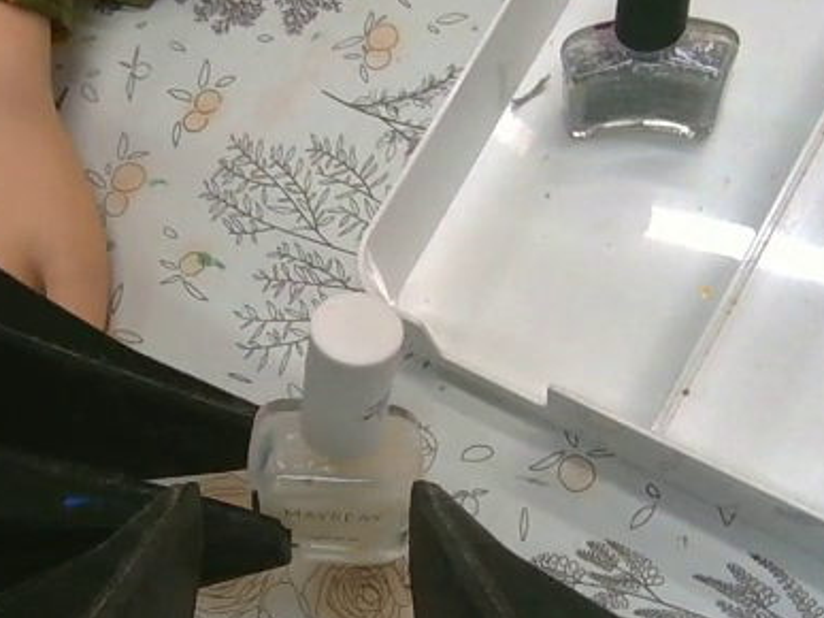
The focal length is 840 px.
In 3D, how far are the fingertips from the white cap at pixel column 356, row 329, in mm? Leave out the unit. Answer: 34
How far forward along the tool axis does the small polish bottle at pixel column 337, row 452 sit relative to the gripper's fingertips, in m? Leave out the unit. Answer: 0.012
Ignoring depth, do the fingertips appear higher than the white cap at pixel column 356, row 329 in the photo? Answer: no
